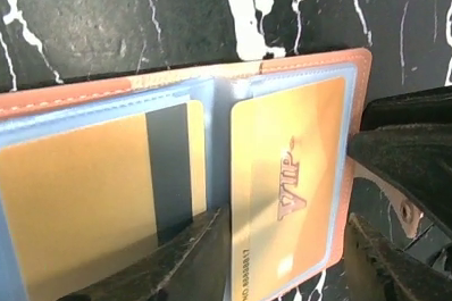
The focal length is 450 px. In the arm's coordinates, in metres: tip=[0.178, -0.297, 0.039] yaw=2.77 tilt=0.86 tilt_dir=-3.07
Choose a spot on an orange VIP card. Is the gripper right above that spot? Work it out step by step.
Orange VIP card: at (287, 155)
Spot straight below the gripper: (261, 206)
Error right in the picture ~ 0.014 m
Error up in the picture ~ 0.015 m
Picture right, in the arm's axes = (cos(yaw), sin(yaw)) = (cos(2.77), sin(2.77)) = (-0.932, 0.363)
Picture up, in the arm's axes = (-sin(yaw), cos(yaw)) = (-0.363, -0.932)
Move = error right * picture right + error up * picture up = 0.014 * (-0.932, 0.363) + 0.015 * (-0.363, -0.932) = (-0.018, -0.009) m
Goal = tip + move = (0.178, -0.297) + (-0.018, -0.009) = (0.160, -0.306) m
Distance to move = sqrt((-0.018)**2 + (-0.009)**2) = 0.02012 m
Lined up (within 0.02 m)? 0.02012 >= 0.02, so no
